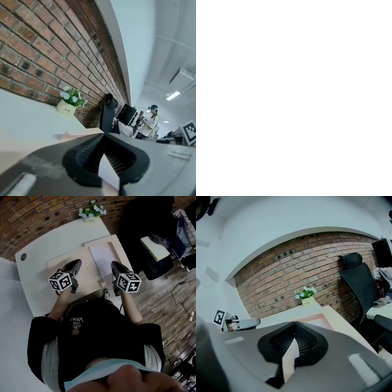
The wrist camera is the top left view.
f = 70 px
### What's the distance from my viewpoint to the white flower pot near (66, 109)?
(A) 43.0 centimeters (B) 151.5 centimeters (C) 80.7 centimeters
(A)

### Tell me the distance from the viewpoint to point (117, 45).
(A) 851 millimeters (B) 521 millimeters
(B)

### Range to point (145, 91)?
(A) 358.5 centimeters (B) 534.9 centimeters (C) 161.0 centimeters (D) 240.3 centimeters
(A)

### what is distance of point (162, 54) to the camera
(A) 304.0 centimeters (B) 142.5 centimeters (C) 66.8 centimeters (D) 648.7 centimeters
(B)

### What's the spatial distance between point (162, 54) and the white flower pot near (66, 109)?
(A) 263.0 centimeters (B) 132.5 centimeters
(A)

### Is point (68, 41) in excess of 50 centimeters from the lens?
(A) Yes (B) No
(B)

